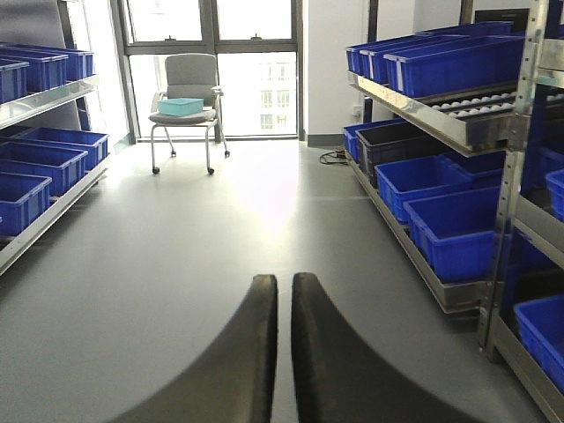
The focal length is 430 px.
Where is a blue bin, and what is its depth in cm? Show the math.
Pixel: (424, 176)
Endpoints: (383, 198), (450, 163)
Size in pixels = sqrt((450 - 383)^2 + (198 - 163)^2) = 76 px
Real size ≈ 34.9 cm
Distance = focal length * real size / size in pixels = 430 * 34.9 / 76 = 197.5 cm
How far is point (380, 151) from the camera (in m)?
2.279
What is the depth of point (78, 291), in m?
1.915
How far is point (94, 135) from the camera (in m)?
3.004
